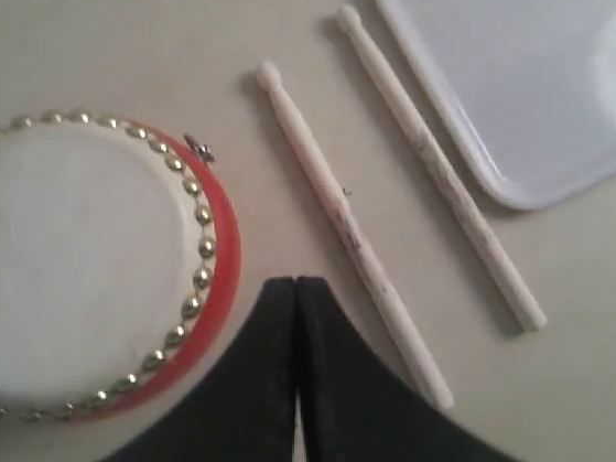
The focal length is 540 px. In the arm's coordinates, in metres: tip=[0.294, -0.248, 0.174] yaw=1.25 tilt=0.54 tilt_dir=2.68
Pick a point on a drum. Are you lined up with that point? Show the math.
Drum: pixel (89, 247)
Going straight down, the gripper lands at: (263, 286)
Offset right in the picture ~ -0.069 m
Offset up in the picture ~ 0.017 m
Picture right, in the arm's axes = (cos(yaw), sin(yaw)) = (cos(1.25), sin(1.25)) = (0.315, 0.949)
Picture up, in the arm's axes = (-sin(yaw), cos(yaw)) = (-0.949, 0.315)
Move = offset right * picture right + offset up * picture up = -0.069 * (0.315, 0.949) + 0.017 * (-0.949, 0.315) = (-0.038, -0.060) m
Goal = tip + move = (0.294, -0.248) + (-0.038, -0.060) = (0.256, -0.308) m
Distance to move = sqrt((-0.038)**2 + (-0.060)**2) = 0.071 m
Lined up (within 0.02 m)? 0.071 >= 0.02, so no
